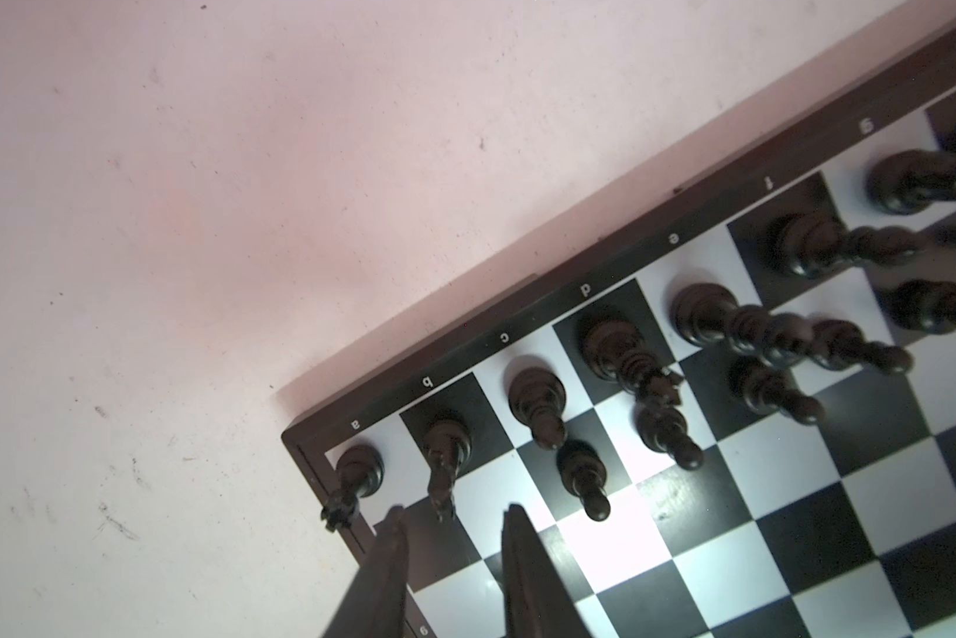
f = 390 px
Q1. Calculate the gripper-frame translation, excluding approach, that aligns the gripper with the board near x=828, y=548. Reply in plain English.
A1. You'd go 13.9 cm right and 4.8 cm down.

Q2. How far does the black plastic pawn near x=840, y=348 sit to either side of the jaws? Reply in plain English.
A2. Should be 12.5 cm right.

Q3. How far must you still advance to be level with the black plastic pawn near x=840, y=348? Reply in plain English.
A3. Estimated 4.2 cm.

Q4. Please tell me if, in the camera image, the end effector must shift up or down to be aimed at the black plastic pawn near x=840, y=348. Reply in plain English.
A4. Looks like up.

